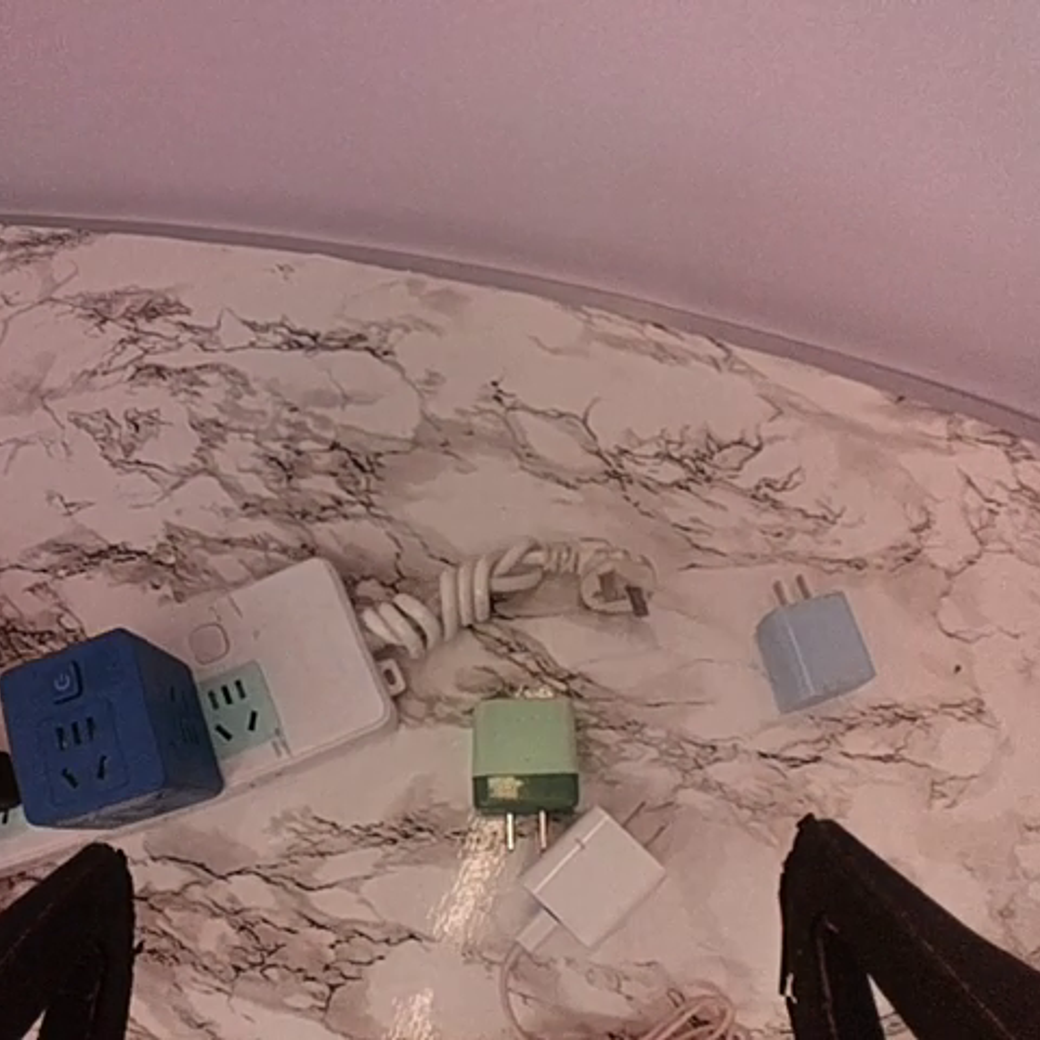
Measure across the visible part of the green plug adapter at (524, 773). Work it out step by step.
True size ~ 4.0 cm
Edges: (473, 773), (577, 773)
Size in the image = 577 - 473 = 104 px
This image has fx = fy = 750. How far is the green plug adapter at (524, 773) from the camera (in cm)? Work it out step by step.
Depth = focal length * true size / size in the image = 750 * 4.0 / 104 = 28.8 cm
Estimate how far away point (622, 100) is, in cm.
33.1
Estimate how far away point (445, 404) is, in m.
0.40
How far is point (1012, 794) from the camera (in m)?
0.27
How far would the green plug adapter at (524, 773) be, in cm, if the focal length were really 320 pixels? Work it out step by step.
Depth = focal length * true size / size in the image = 320 * 4.0 / 104 = 12.3 cm
